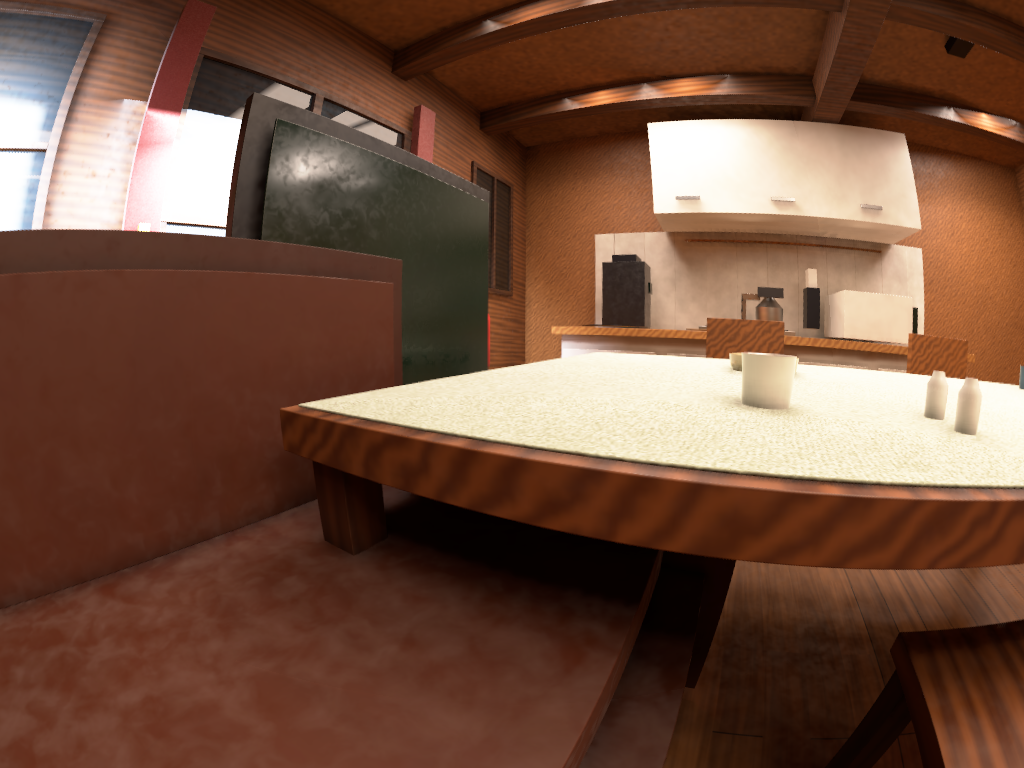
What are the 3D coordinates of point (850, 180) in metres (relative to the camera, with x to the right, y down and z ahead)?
(2.651, -1.594, 2.138)

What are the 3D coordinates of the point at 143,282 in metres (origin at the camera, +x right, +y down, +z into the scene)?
(-0.486, -0.134, 0.372)

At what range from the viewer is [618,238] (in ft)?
12.340

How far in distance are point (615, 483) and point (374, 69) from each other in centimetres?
305.5

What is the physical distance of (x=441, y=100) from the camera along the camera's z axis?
2.774m

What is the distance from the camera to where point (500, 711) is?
261 millimetres

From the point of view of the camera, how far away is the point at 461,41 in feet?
6.434

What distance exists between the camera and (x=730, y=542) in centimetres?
25.3

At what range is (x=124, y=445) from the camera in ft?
1.185

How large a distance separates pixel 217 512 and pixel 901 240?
4.805 m

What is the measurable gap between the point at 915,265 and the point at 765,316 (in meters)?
1.894

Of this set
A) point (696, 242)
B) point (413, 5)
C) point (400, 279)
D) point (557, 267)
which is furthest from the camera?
point (557, 267)

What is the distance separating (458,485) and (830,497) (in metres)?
0.306

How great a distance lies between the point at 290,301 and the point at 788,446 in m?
0.710

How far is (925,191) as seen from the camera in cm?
216.8

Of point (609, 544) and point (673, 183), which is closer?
point (609, 544)

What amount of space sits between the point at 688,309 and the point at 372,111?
3115 millimetres

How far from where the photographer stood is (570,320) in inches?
163.81

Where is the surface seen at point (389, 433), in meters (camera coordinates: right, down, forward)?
(-0.123, 0.050, 0.395)

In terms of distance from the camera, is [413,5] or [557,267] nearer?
[413,5]

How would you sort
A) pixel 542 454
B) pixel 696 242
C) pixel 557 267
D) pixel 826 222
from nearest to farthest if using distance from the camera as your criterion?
pixel 542 454
pixel 826 222
pixel 696 242
pixel 557 267

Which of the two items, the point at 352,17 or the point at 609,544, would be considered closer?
the point at 609,544

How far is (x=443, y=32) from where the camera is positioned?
201.2cm
